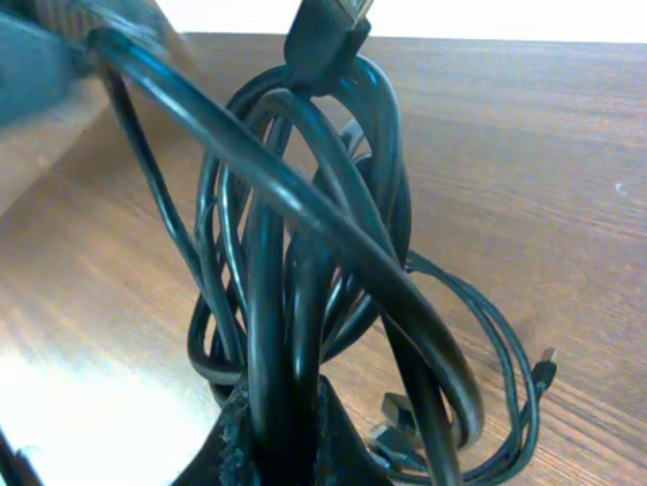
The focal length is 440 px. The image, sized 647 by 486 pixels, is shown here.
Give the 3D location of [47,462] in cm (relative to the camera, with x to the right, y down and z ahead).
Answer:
(-30.2, 24.0, 45.7)

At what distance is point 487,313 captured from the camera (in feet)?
1.261

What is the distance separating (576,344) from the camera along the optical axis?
1.148 feet

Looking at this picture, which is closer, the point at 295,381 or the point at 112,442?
the point at 295,381

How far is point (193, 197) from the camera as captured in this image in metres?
0.621

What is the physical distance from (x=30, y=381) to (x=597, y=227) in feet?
2.157

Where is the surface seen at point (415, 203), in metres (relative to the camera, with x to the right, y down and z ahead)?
(0.098, -0.043, 0.479)

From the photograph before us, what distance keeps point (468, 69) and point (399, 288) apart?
56.5 cm

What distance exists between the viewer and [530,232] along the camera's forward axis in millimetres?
415

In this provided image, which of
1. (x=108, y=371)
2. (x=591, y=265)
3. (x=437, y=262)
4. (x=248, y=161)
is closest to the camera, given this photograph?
(x=248, y=161)

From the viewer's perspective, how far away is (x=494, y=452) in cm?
32.8

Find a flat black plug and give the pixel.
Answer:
(330, 27)

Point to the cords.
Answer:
[312,257]

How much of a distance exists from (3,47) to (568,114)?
1.687 ft

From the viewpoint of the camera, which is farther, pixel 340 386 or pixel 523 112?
pixel 523 112

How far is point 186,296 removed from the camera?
1.702 feet

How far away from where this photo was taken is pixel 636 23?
1.577 feet

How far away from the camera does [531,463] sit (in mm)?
317

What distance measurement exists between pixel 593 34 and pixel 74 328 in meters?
0.727
